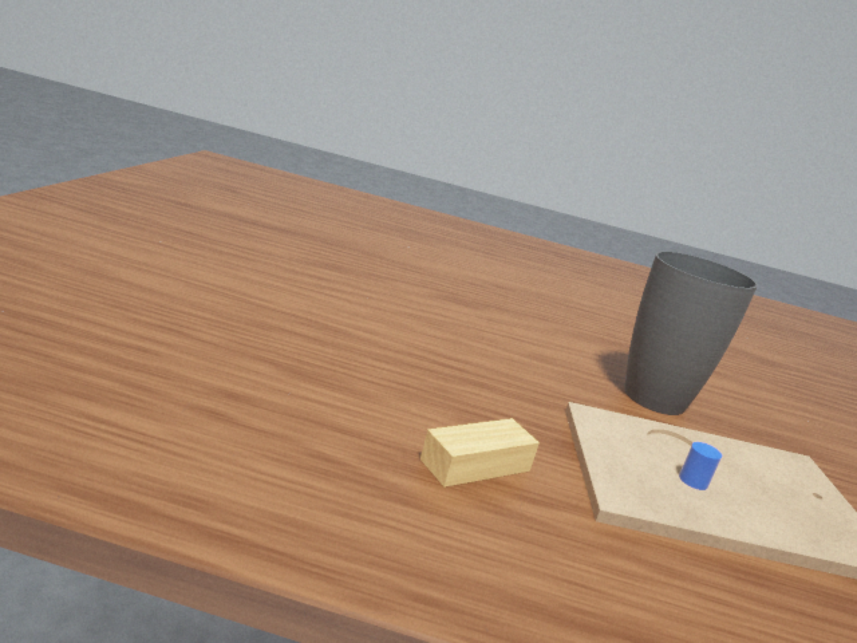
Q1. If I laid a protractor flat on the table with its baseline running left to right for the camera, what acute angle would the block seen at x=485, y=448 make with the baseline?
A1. 31 deg

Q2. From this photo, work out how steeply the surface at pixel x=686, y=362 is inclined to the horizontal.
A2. 83 deg

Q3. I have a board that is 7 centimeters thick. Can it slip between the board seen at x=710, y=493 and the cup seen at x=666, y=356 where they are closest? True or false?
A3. false

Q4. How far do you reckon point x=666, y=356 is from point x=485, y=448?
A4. 23 centimeters

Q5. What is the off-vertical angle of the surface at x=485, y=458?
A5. 1 deg

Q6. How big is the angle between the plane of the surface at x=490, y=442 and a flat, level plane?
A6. 2 deg

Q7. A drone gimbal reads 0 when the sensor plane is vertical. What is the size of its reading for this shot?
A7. 21 deg

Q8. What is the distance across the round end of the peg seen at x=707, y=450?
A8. 2 centimeters

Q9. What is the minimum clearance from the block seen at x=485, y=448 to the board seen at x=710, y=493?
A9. 4 centimeters

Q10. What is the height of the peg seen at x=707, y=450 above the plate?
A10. 3 centimeters

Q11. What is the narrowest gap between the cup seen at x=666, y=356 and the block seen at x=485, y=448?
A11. 18 centimeters

